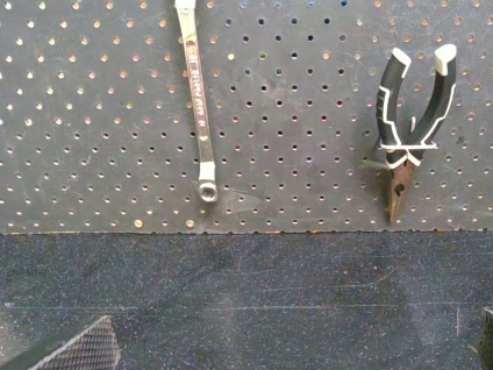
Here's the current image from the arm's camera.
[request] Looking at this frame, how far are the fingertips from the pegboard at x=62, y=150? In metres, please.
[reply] 0.330
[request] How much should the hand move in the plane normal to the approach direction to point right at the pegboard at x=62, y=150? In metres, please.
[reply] left by 0.222, down by 0.041
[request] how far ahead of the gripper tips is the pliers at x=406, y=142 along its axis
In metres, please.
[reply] 0.236
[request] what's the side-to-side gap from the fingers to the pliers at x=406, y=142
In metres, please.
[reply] right by 0.083
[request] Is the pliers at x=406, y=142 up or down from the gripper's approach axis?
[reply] down
